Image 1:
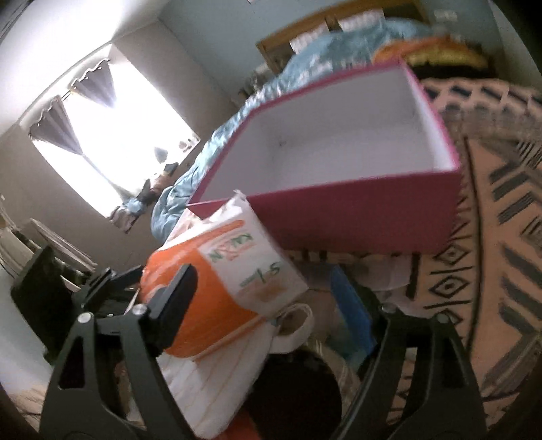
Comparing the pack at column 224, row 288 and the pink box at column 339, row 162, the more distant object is the pink box.
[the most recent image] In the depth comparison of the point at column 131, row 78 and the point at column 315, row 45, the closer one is the point at column 315, row 45.
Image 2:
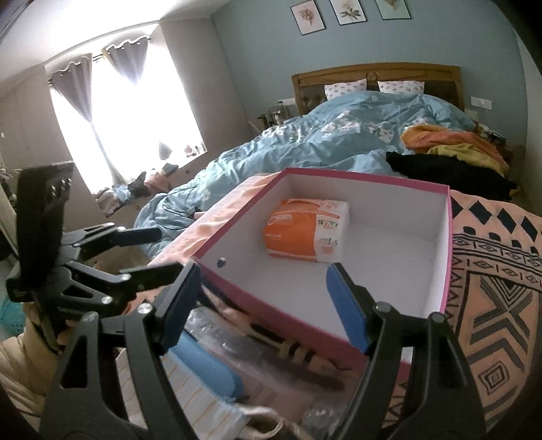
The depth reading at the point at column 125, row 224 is 184.5 centimetres.
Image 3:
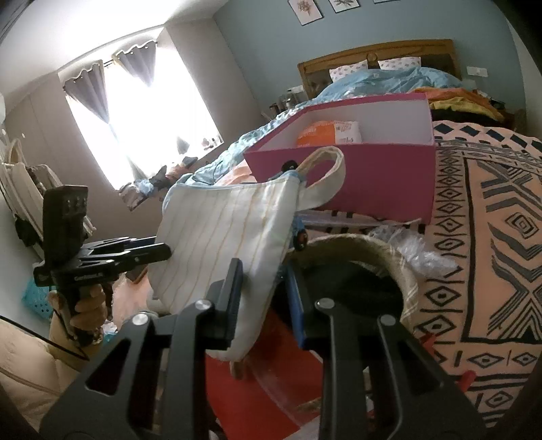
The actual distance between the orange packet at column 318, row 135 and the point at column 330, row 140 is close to 2.7 centimetres.
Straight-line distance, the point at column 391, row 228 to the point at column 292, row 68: 257.6 centimetres.
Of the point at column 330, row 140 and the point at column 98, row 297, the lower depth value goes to the point at column 98, row 297.
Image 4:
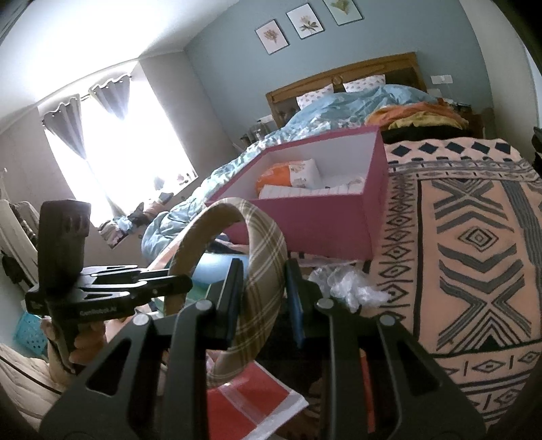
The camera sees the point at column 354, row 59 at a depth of 150.1 centimetres.
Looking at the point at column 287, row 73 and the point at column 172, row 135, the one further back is the point at column 172, row 135.
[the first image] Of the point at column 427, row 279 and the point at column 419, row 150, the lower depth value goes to the point at column 427, row 279.
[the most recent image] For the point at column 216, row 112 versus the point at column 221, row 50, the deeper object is the point at column 216, row 112.
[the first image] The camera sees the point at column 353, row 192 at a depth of 12.7 centimetres.
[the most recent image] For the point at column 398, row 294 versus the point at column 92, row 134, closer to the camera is the point at column 398, row 294.
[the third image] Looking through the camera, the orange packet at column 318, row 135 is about 37.9 centimetres away.
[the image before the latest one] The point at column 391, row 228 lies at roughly 17.8 centimetres from the camera.
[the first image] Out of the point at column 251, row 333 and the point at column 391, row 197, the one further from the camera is the point at column 251, row 333.
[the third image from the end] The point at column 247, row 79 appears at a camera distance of 232.9 centimetres.
